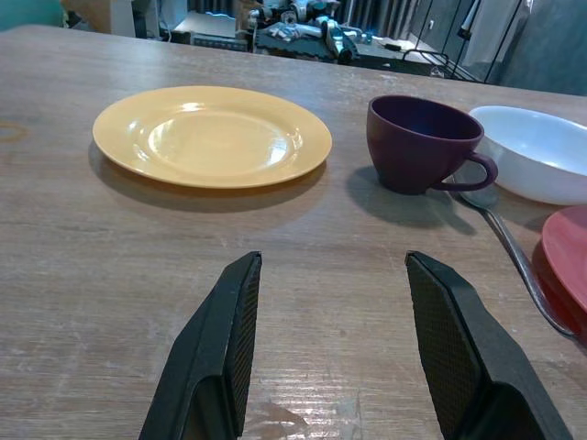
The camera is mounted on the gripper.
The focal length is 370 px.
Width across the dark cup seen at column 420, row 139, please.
Approx. 8.1 cm
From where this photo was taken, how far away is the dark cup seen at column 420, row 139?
Approx. 27.1 cm
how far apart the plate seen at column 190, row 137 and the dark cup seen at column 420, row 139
Approx. 20.5 cm
